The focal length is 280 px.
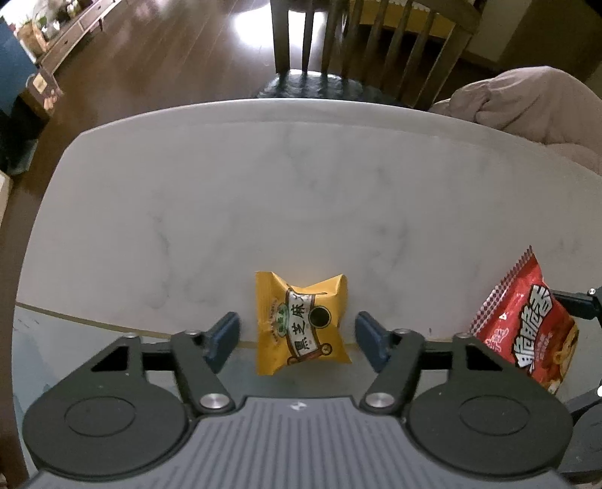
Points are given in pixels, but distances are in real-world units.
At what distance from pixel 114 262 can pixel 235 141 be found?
0.416ft

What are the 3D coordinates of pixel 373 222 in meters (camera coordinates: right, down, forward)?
(0.050, -0.019, 0.182)

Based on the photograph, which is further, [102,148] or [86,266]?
[102,148]

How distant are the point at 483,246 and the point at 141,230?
0.823ft

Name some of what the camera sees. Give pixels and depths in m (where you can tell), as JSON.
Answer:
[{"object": "red bag", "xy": [527, 324], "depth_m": 0.139}, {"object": "yellow snack packet", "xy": [301, 324], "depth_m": 0.142}, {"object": "pinkish blanket", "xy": [527, 109]}, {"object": "glass sheet", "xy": [57, 339]}, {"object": "white marble table", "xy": [263, 188], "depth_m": 0.187}]

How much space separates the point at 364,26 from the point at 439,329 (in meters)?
1.708

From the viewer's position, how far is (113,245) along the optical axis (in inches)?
6.87

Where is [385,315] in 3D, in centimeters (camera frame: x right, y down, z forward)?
(5.5, 4.0, 16.6)

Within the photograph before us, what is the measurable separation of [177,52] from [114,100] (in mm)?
483

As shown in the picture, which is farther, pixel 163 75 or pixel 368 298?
pixel 163 75

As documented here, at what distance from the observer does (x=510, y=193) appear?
0.631 ft

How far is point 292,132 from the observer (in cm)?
20.0

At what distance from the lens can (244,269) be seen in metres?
0.172

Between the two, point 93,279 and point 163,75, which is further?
point 163,75

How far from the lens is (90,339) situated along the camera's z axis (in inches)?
6.14

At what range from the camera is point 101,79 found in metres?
1.269

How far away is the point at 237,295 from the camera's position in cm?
16.8

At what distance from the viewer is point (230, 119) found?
202mm
